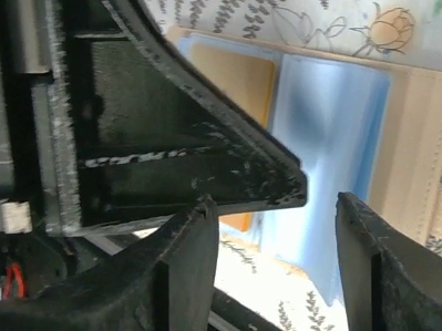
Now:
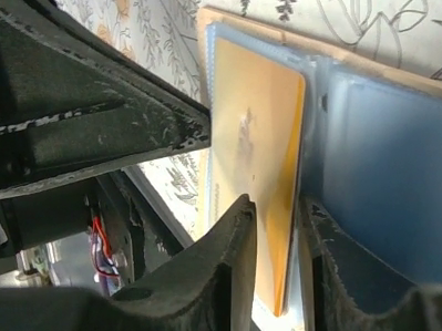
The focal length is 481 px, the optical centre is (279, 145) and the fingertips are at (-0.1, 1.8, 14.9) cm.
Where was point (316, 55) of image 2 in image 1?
[280, 51]
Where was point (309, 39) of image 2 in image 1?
[271, 46]
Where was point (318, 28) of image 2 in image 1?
[276, 43]
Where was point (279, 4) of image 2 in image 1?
[246, 33]
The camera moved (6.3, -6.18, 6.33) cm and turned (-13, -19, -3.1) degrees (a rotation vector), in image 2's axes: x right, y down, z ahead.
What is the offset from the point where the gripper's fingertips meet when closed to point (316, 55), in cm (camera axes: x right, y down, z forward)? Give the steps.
Match in image 1: (280, 51)
Lens distortion: small
Without the rotation = (280, 51) rotated by (13, 19, 3.1) degrees = (462, -76)
Shift in x = 462 - 316 = 146 px
Pixels from centre = 462 - 279 = 183 px
Depth = (focal length * move right - pixels from centre * move ahead) / shift = (481 * 6.3 - 183 * 6.33) / 146 = (3030.3 - 1158.39) / 146 = 1871.91 / 146 = 12.8 cm
Right of the camera = (x - centre x) * depth / focal length = (316 - 279) * 12.8 / 481 = 1.0 cm
Down from the camera = (y - centre y) * depth / focal length = (55 - 145) * 12.8 / 481 = -2.4 cm
Offset = (right, down, depth) - fingertips = (1.0, -2.4, 12.8) - (-0.1, 1.8, 14.9) = (1.1, -4.2, -2.1) cm
If I closed now, would that point be between the fingertips? no
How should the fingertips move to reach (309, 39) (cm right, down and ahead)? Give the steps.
Match in image 1: (271, 46)
Lens distortion: small
Without the rotation = (271, 46) rotated by (13, 19, 3.1) degrees = (452, -82)
Shift in x = 452 - 309 = 143 px
Pixels from centre = 452 - 279 = 173 px
Depth = (focal length * move right - pixels from centre * move ahead) / shift = (481 * 6.3 - 173 * 6.33) / 143 = (3030.3 - 1095.09) / 143 = 1935.21 / 143 = 13.5 cm
Right of the camera = (x - centre x) * depth / focal length = (309 - 279) * 13.5 / 481 = 0.8 cm
Down from the camera = (y - centre y) * depth / focal length = (39 - 145) * 13.5 / 481 = -3.0 cm
Offset = (right, down, depth) - fingertips = (0.8, -3.0, 13.5) - (-0.1, 1.8, 14.9) = (0.9, -4.8, -1.4) cm
If I closed now, would that point be between the fingertips? no
